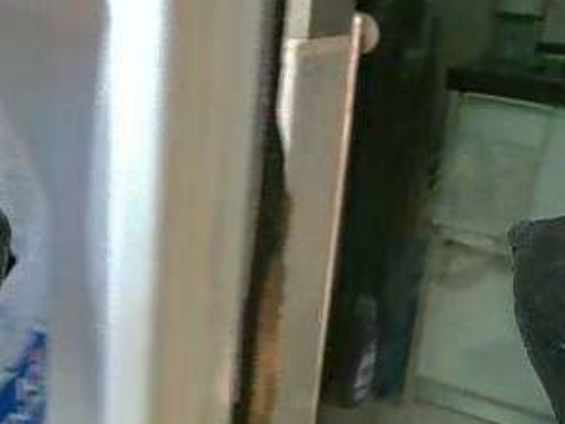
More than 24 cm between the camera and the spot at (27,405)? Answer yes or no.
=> No
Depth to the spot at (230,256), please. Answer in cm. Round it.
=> 23 cm
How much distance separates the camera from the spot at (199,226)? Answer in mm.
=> 201 mm
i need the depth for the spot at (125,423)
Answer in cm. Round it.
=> 19 cm
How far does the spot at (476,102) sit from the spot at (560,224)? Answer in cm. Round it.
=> 96 cm
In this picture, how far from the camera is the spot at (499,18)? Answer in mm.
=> 969 mm
